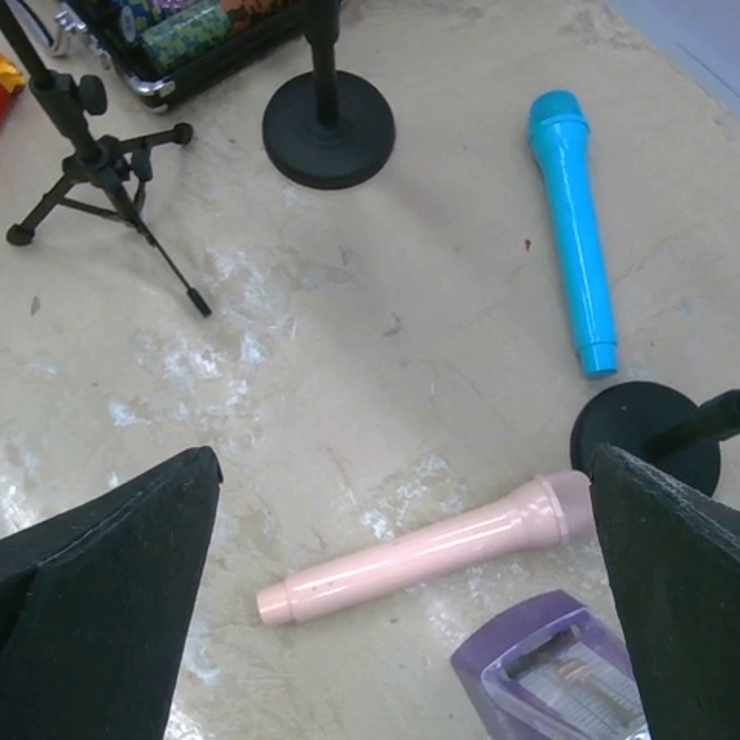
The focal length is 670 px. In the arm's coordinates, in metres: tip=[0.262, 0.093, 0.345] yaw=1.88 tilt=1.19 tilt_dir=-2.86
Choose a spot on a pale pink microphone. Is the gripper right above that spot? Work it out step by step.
Pale pink microphone: pixel (538, 517)
Going straight down, the gripper lands at: (376, 591)
Gap right in the picture ≈ 0.106 m
Gap up in the picture ≈ 0.045 m
Picture right, in the arm's axes = (cos(yaw), sin(yaw)) = (cos(1.88), sin(1.88)) = (-0.304, 0.953)
Picture up, in the arm's axes = (-sin(yaw), cos(yaw)) = (-0.953, -0.304)
Move = gap right * picture right + gap up * picture up = 0.106 * (-0.304, 0.953) + 0.045 * (-0.953, -0.304) = (-0.075, 0.087) m
Goal = tip + move = (0.262, 0.093) + (-0.075, 0.087) = (0.187, 0.180) m
Length of the move = sqrt((-0.075)^2 + 0.087^2) = 0.115 m
Lined up (within 0.02 m)? 0.115 >= 0.02, so no
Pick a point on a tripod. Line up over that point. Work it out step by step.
Tripod: pixel (108, 161)
Going straight down, the gripper lands at: (376, 591)
Gap right in the picture ≈ -0.179 m
Gap up in the picture ≈ 0.261 m
Picture right, in the arm's axes = (cos(yaw), sin(yaw)) = (cos(1.88), sin(1.88)) = (-0.304, 0.953)
Picture up, in the arm's axes = (-sin(yaw), cos(yaw)) = (-0.953, -0.304)
Move = gap right * picture right + gap up * picture up = -0.179 * (-0.304, 0.953) + 0.261 * (-0.953, -0.304) = (-0.194, -0.250) m
Goal = tip + move = (0.262, 0.093) + (-0.194, -0.250) = (0.068, -0.157) m
Length of the move = sqrt((-0.194)^2 + (-0.250)^2) = 0.316 m
Lined up to begin with (within 0.02 m)? 0.316 >= 0.02, so no
